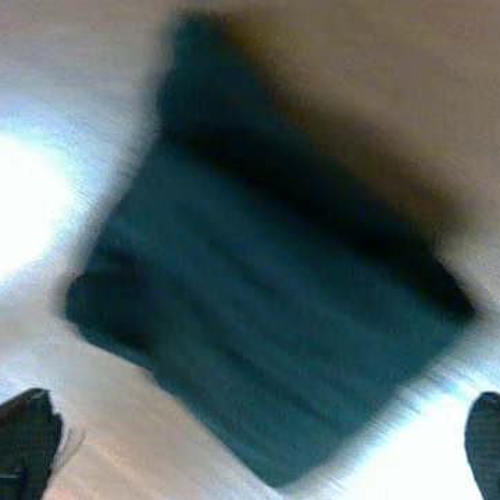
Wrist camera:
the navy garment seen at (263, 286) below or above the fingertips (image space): above
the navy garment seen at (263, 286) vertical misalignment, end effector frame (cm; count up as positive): -2.1
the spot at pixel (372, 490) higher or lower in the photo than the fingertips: lower
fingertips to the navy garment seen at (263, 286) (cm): 9.4
